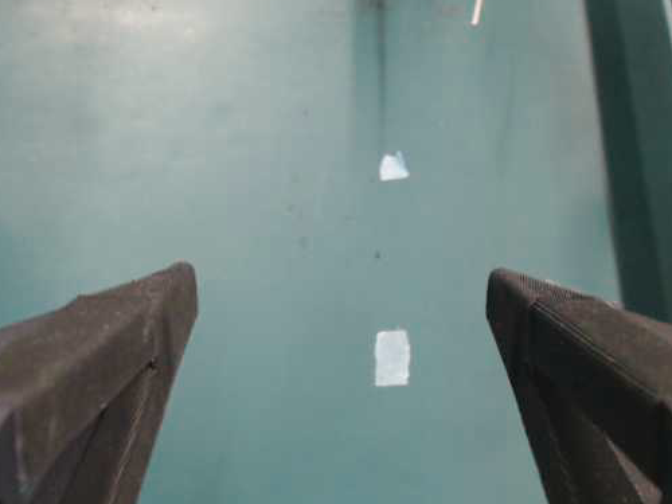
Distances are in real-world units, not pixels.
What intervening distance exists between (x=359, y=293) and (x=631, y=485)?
143mm

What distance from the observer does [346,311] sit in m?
0.262

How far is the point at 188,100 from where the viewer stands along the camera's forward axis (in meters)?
0.309

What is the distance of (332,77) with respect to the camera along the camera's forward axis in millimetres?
317

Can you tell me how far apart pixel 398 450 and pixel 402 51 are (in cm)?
15.8

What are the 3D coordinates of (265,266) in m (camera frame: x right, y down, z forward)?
(-0.022, 0.005, 0.270)

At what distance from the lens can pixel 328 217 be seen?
28.2 cm

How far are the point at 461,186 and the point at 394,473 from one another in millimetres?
104

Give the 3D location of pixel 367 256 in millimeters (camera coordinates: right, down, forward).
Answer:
(10, 1, 274)

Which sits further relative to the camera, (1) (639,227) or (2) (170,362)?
(1) (639,227)

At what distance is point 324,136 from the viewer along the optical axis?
30.1 cm

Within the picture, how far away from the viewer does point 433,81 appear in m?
0.317

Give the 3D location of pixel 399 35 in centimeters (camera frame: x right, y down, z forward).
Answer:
(2.5, -8.3, 33.0)

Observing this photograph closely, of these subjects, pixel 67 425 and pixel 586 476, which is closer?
pixel 67 425

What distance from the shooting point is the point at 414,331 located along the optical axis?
0.851ft

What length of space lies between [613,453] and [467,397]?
11.4cm

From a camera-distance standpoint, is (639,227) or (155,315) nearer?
(155,315)

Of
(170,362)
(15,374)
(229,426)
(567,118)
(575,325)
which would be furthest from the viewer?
(567,118)

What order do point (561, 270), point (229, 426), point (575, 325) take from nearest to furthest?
point (575, 325) < point (229, 426) < point (561, 270)

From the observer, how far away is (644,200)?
0.289 meters

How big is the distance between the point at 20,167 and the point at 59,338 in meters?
0.196

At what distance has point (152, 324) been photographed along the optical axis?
0.135 m

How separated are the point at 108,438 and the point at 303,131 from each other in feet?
0.610
